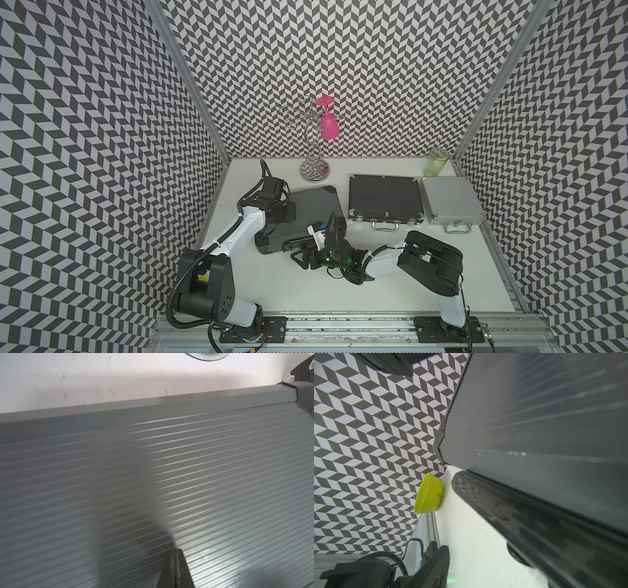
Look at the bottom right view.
The yellow-green bowl located at (429, 494) is at a depth of 13.9 inches.
From the look of it, the surface at (406, 508) is 20.6 inches from the camera.
Taking depth into account, the surface at (574, 418) and the yellow-green bowl located at (429, 494) are 13.9 inches apart.
Comparing the surface at (511, 397) and the surface at (349, 446), the more distant object is the surface at (349, 446).
